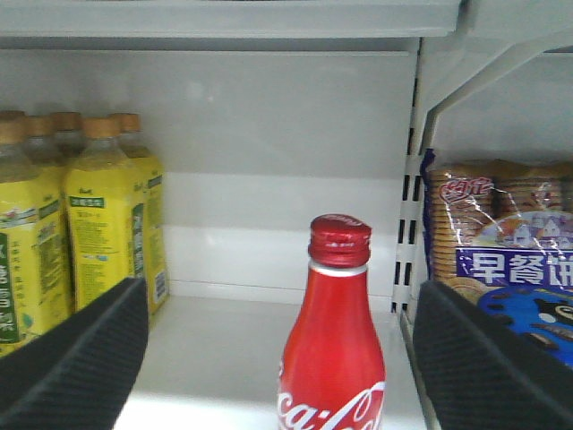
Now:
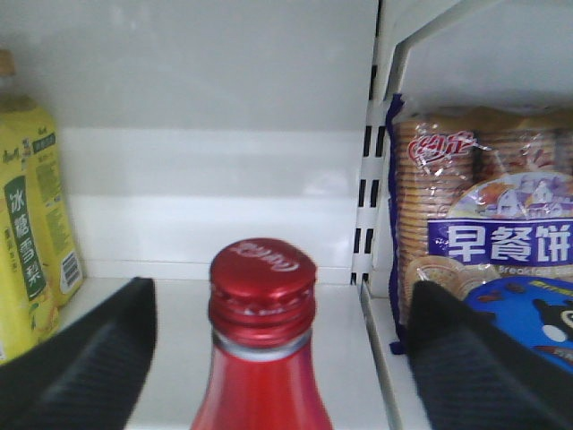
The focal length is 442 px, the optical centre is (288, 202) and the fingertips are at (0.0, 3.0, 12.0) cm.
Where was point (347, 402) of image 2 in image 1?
[388, 397]
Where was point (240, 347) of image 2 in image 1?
[326, 266]
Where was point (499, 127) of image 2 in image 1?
[512, 175]
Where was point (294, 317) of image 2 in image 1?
[358, 251]
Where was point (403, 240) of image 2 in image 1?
[436, 266]
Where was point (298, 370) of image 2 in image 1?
[358, 287]
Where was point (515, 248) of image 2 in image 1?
[530, 273]
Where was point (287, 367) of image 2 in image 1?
[352, 284]
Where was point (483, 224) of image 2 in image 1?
[502, 252]
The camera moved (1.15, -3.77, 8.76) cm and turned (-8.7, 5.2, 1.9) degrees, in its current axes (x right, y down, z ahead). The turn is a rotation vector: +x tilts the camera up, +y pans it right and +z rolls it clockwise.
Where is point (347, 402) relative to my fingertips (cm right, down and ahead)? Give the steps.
Same point in image 1: (388, 397)
Lens distortion: small
With the camera's turn undone = (388, 397) rotated by (8.7, -5.2, -1.9) degrees = (347, 316)
Shift in y = 316 - 402 = -86 px
Pixels from centre = 316 - 202 = 114 px
Depth = (focal length * move down - pixels from centre * move ahead) / shift = (442 * (-3.77) - 114 * 8.76) / (-86) = (-1666.34 - 998.64) / (-86) = -2664.98 / (-86) = 31.0 cm
Right of the camera = (x - centre x) * depth / focal length = (347 - 288) * 31.0 / 442 = 4.1 cm
Down from the camera = (y - centre y) * depth / focal length = (402 - 202) * 31.0 / 442 = 14.0 cm
Offset = (right, down, depth) - fingertips = (4.1, 14.0, 31.0) - (0.0, 3.0, 12.0) = (4.1, 11.0, 19.0) cm
Is that point where the fingertips would close? no
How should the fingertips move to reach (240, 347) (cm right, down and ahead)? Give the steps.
Same point in image 1: (326, 266)
Lens distortion: small
With the camera's turn undone = (326, 266) rotated by (8.7, -5.2, -1.9) degrees = (287, 198)
Shift in y = 198 - 347 = -149 px
Pixels from centre = 198 - 202 = -4 px
Depth = (focal length * move down - pixels from centre * move ahead) / shift = (442 * (-3.77) - (-4) * 8.76) / (-149) = (-1666.34 - (-35.04)) / (-149) = -1631.3 / (-149) = 10.9 cm
Right of the camera = (x - centre x) * depth / focal length = (240 - 288) * 10.9 / 442 = -1.2 cm
Down from the camera = (y - centre y) * depth / focal length = (347 - 202) * 10.9 / 442 = 3.6 cm
Offset = (right, down, depth) - fingertips = (-1.2, 3.6, 10.9) - (0.0, 3.0, 12.0) = (-1.2, 0.6, -1.1) cm
Is that point where the fingertips would close? yes
